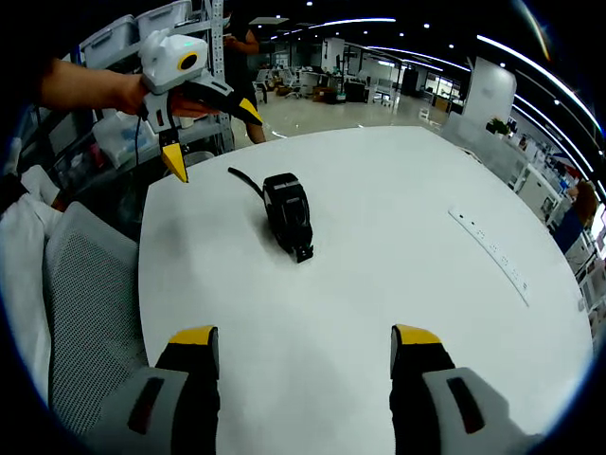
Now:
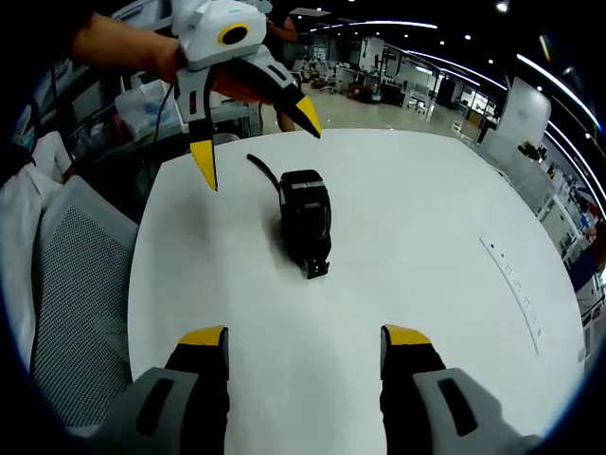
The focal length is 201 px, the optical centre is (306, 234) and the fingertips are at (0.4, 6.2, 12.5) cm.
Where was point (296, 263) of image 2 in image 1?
[286, 251]
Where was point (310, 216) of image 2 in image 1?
[292, 209]
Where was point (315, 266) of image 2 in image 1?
[302, 251]
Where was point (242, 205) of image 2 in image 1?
[231, 211]
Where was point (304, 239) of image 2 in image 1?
[290, 229]
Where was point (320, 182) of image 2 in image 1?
[296, 181]
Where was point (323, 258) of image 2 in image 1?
[307, 243]
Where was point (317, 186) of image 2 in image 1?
[294, 184]
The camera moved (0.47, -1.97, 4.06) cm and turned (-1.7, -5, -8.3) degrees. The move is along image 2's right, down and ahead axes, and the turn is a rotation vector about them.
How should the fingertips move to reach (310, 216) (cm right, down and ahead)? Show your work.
Match in image 1: (292, 209)
Lens distortion: small
Corrected for the turn = (292, 209) rotated by (1.7, 5, 8.3) degrees = (314, 202)
Parallax in y = 202 − 216 = -14 px
Pixels from centre = 202 − 234 = -32 px
Depth = (focal length × move down − pixels from centre × move ahead) / parallax = (201 × (-1.97) − (-32) × 4.06) / (-14) = (-395.97 − (-129.92)) / (-14) = -266.05 / (-14) = 19.0 cm
Right of the camera = (x − centre x) × depth / focal length = (310 − 306) × 19.0 / 201 = 0.4 cm
Down from the camera = (y − centre y) × depth / focal length = (216 − 234) × 19.0 / 201 = -1.7 cm
Offset = (right, down, depth) − fingertips = (0.4, -1.7, 19.0) − (0.4, 6.2, 12.5) = (0.0, -7.9, 6.5) cm
If I closed now, would that point be between the fingertips? no
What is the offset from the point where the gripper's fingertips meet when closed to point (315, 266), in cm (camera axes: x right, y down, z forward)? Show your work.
Match in image 1: (302, 251)
Lens distortion: too large to triangulate
Depth ≈ 21.7 cm
Right of the camera = (x − centre x) × depth / focal length = (315 − 306) × 21.7 / 201 = 1.0 cm
Down from the camera = (y − centre y) × depth / focal length = (266 − 234) × 21.7 / 201 = 3.5 cm
Offset = (right, down, depth) − fingertips = (1.0, 3.5, 21.7) − (0.4, 6.2, 12.5) = (0.6, -2.7, 9.2) cm
If I closed now, would that point be between the fingertips? no
